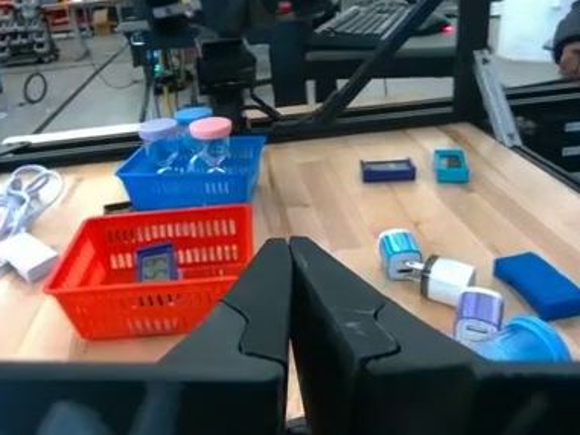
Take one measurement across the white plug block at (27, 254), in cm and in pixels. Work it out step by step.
True size ≈ 3.4 cm
Endpoints: (15, 269), (38, 241)
Size in pixels = √((38 - 15)² + (269 - 241)²) = 36 px
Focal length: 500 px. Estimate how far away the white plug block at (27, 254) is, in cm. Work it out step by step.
Depth = focal length × true size / size in pixels = 500 × 3.4 / 36 = 47.2 cm
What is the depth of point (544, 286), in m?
0.36
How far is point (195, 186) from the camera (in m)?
0.53
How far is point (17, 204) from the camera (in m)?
0.57
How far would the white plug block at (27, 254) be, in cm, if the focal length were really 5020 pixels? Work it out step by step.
Depth = focal length × true size / size in pixels = 5020 × 3.4 / 36 = 474.1 cm
